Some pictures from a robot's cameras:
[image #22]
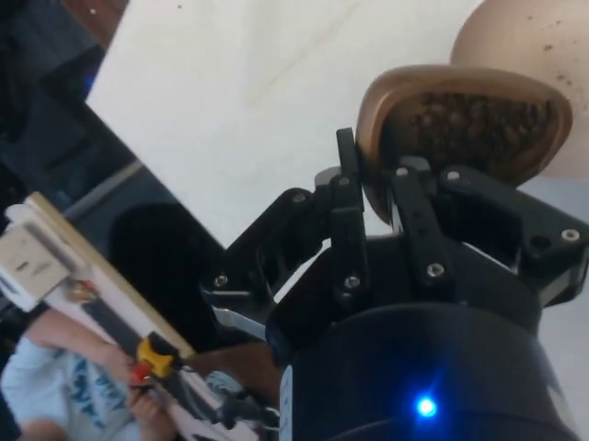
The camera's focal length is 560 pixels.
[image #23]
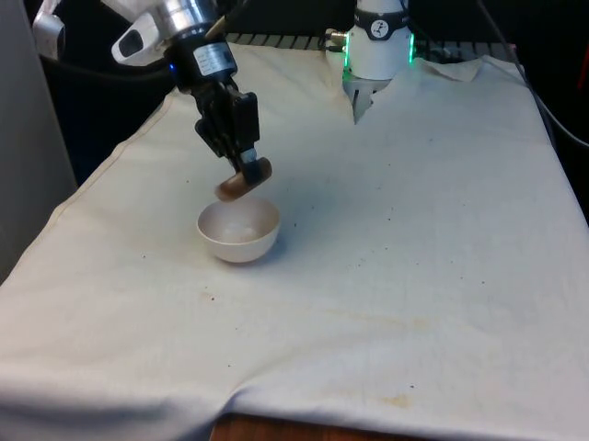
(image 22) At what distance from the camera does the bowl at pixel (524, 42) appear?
0.33 m

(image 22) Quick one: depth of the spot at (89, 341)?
1.56 m

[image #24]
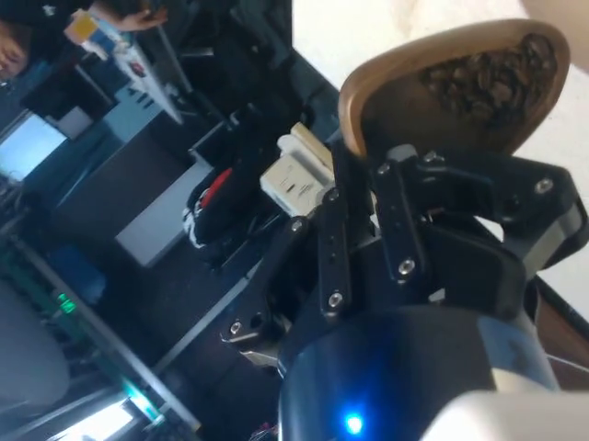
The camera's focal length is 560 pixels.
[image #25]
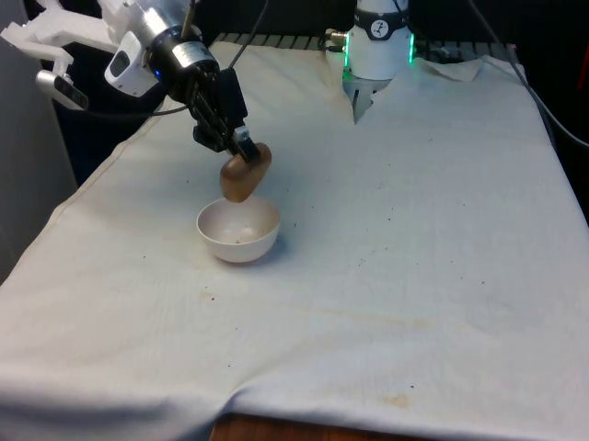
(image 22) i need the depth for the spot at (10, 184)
2.33 m

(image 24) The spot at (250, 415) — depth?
4.45 m

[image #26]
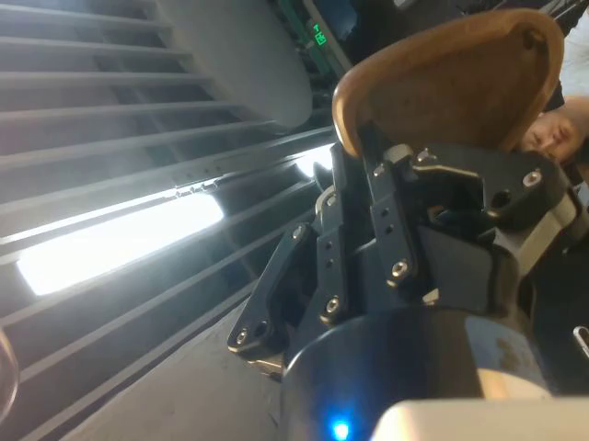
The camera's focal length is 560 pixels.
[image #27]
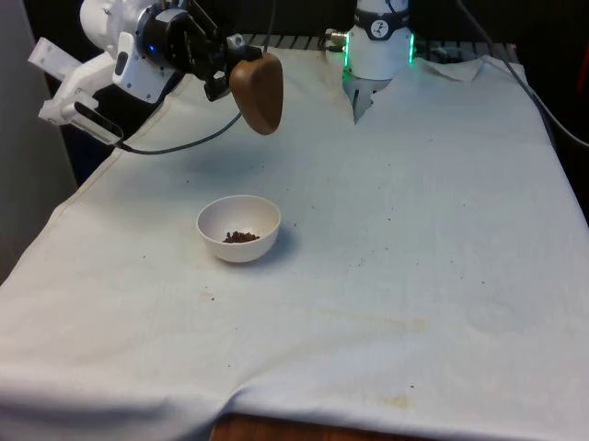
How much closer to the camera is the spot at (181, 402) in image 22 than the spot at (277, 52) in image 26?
2.59 m

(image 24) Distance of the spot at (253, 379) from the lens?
4.42 m

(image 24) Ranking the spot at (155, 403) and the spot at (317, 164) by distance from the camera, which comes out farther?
the spot at (155, 403)

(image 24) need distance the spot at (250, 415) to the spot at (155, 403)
0.75 m

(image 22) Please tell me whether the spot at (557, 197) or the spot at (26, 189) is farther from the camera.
the spot at (26, 189)

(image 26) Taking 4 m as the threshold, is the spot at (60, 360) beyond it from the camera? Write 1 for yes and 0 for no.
0

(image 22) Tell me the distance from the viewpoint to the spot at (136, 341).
1.39 m

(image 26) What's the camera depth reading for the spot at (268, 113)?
3.66 m

